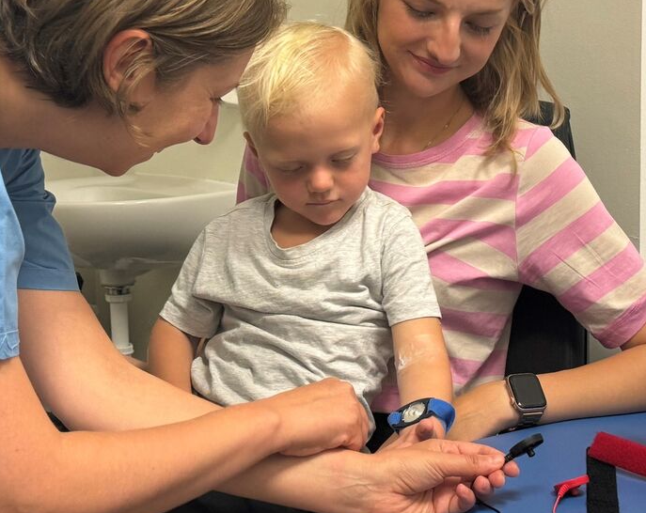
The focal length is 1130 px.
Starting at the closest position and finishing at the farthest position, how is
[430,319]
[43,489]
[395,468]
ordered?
[43,489] < [395,468] < [430,319]

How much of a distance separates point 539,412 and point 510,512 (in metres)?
0.25

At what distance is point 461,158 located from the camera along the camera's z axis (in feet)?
4.83

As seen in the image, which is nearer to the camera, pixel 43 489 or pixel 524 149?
pixel 43 489

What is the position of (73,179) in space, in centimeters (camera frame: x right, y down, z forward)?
(-62, -19, 281)

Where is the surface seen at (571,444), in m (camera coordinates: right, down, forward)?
(0.26, 0.20, 1.21)

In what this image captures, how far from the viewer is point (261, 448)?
3.47 ft

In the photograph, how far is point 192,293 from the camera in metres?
1.45

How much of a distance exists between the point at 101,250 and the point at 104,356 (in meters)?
0.99

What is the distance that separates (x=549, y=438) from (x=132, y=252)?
117cm

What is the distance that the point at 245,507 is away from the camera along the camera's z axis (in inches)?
49.5

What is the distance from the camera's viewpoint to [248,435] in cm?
104

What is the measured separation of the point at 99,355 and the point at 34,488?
0.36 m

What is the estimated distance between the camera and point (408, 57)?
4.70 ft

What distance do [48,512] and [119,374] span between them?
34cm

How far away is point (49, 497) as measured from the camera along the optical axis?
2.91 feet

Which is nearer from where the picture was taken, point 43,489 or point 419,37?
point 43,489

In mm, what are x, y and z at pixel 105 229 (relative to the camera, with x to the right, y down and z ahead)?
(-413, -51, 2140)

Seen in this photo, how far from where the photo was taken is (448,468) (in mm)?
1052

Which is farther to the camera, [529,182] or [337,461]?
[529,182]

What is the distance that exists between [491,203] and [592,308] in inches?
7.1

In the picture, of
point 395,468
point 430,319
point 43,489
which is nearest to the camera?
point 43,489

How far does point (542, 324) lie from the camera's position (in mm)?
1490
